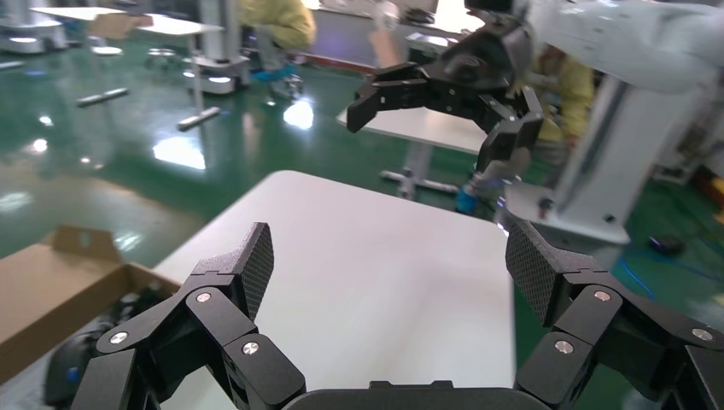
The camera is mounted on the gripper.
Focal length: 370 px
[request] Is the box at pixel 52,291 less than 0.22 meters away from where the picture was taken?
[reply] No
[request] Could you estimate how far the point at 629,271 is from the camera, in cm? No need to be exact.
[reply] 217 centimeters
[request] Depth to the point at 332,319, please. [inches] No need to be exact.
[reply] 22 inches
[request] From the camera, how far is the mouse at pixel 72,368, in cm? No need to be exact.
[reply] 41 centimeters
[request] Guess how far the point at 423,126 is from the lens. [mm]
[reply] 1387 millimeters
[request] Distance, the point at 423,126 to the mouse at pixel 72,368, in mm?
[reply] 1220 millimeters
